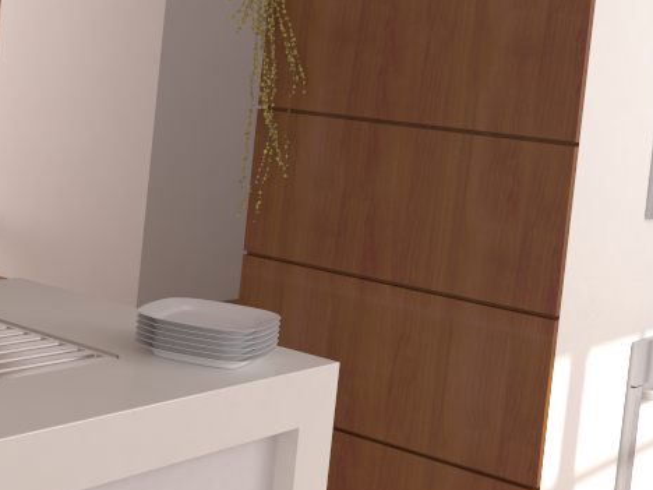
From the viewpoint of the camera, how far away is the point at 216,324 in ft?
6.97

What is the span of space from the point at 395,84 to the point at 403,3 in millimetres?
203

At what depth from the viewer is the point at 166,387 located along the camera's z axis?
1.90 metres

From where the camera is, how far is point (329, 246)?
3.24 meters

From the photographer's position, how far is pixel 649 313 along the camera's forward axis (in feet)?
11.3

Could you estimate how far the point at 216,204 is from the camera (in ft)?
20.7

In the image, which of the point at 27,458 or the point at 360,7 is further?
the point at 360,7

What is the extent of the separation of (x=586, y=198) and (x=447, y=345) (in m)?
0.48

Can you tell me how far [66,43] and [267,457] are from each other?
14.3 feet

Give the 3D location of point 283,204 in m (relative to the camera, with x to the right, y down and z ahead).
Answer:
(-0.11, -0.11, 3.32)

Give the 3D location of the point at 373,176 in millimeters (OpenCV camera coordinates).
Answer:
(117, -174, 3163)

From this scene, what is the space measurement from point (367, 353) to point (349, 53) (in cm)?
77

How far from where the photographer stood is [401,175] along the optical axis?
3119 mm

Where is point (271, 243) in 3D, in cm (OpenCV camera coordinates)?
(-15, 0, 335)

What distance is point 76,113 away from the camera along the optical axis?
19.9 feet

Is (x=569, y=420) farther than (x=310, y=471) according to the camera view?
Yes

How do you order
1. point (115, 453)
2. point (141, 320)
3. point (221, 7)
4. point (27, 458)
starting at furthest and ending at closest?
point (221, 7)
point (141, 320)
point (115, 453)
point (27, 458)

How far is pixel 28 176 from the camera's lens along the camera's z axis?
628 centimetres

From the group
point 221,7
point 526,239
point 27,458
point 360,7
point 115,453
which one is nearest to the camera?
point 27,458

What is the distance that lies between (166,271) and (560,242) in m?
3.42

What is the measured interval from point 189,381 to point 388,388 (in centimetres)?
128

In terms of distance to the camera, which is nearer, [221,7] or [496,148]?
[496,148]

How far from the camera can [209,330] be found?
205 cm
